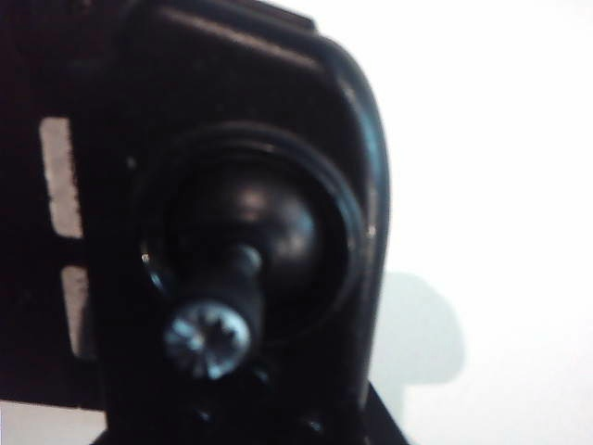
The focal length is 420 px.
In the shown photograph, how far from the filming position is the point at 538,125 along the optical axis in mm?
91

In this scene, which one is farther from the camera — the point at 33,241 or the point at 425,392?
the point at 425,392

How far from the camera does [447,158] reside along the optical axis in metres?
0.09

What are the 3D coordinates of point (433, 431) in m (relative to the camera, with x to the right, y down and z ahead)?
(0.040, 0.064, 0.128)

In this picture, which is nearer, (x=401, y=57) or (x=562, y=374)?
(x=401, y=57)

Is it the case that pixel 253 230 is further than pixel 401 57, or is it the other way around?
pixel 401 57

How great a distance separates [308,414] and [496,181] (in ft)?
0.21

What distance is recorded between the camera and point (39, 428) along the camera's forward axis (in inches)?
5.57

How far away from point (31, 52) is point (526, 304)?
12.0cm

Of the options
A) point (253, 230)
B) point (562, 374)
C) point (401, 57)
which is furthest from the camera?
point (562, 374)

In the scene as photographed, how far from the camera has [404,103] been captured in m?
0.09

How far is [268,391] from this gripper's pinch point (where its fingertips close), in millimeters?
29

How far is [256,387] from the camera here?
0.07 meters

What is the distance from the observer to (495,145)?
0.09 metres

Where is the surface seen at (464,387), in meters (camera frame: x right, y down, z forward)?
(0.046, 0.047, 0.121)

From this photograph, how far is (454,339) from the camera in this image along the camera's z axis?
0.376 feet

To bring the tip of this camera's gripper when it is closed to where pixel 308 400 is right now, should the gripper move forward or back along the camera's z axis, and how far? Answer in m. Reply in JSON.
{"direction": "back", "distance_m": 0.027}

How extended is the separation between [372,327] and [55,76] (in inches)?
2.56

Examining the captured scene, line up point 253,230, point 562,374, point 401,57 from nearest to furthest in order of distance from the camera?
point 253,230 → point 401,57 → point 562,374

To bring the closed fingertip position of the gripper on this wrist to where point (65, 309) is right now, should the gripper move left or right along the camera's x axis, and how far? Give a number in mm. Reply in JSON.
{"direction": "left", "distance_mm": 38}

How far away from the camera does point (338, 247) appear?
0.197ft

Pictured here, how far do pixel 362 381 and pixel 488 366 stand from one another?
0.215 feet

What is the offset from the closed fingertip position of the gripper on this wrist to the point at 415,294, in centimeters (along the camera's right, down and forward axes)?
(3.8, -1.8, 1.4)

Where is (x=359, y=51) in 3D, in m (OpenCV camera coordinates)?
(0.012, -0.035, 0.087)

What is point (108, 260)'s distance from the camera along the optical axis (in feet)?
0.21
